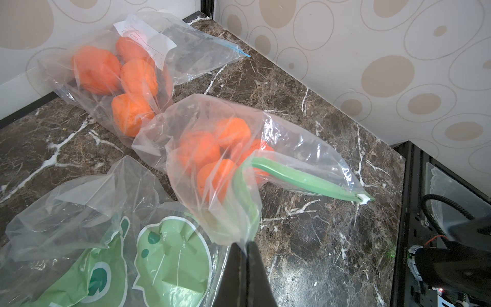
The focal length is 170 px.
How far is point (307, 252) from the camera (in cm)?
31.3
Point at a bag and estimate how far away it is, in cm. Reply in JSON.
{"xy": [106, 244], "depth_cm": 22.0}
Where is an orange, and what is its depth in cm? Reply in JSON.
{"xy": [130, 106], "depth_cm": 27.3}
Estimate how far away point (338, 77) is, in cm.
49.9
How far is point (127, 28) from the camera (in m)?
0.322
